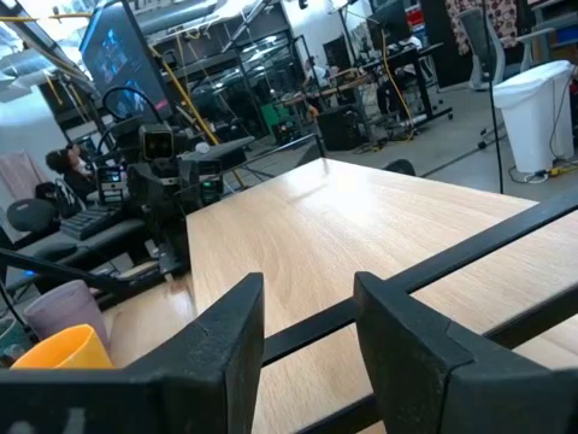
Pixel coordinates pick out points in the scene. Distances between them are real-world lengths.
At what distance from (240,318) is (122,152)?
1.984 ft

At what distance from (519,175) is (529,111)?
0.45 m

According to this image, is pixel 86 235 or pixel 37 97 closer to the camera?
pixel 86 235

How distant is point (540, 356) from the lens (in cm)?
29.1

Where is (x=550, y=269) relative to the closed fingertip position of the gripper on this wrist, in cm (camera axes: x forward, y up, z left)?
(5.4, -0.2, -10.1)

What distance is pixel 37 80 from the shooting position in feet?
15.22

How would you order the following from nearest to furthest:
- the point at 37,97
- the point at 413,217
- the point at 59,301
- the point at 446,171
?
the point at 413,217
the point at 59,301
the point at 446,171
the point at 37,97

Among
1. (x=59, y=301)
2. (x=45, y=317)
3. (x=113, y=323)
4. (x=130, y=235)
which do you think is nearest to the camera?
(x=45, y=317)

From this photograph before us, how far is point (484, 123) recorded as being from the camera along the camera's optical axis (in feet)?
13.04

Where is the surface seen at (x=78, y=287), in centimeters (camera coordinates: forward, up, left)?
(56.1, -10.4, 30.9)

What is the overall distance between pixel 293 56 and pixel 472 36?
9.233 feet

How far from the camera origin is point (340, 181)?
394mm

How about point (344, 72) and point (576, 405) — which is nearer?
point (576, 405)

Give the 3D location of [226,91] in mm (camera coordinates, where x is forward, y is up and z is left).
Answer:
(5431, 1751, 867)

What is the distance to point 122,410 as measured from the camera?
0.114 feet

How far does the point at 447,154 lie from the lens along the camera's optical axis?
11.645 feet

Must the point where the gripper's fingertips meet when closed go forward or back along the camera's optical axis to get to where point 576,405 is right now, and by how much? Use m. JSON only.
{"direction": "back", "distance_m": 0.071}

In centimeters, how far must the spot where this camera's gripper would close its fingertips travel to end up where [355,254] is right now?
13.2

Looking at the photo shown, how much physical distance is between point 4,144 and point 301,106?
375.2cm

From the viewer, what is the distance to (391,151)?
4.28 m

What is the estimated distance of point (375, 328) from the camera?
90mm

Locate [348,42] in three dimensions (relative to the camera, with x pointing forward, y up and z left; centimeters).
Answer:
(495.6, 219.0, -74.8)

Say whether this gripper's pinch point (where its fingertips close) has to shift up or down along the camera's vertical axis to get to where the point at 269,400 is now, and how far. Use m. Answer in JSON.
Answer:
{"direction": "down", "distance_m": 0.051}

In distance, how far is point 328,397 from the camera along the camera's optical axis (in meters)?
0.14

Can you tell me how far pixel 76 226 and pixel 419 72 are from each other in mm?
4374

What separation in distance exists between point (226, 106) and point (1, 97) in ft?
8.80

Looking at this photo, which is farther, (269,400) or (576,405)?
(269,400)
